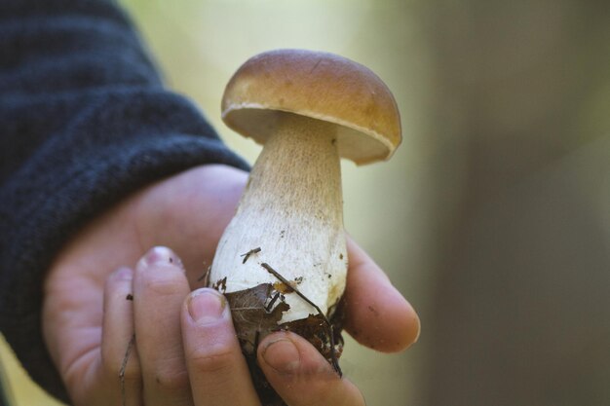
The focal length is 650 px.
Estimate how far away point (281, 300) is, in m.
0.221
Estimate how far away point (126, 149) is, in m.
0.289
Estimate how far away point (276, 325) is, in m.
0.220
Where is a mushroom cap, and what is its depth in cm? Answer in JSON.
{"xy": [314, 100], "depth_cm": 22.0}
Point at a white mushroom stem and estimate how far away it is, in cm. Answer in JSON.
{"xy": [289, 218], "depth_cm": 23.6}
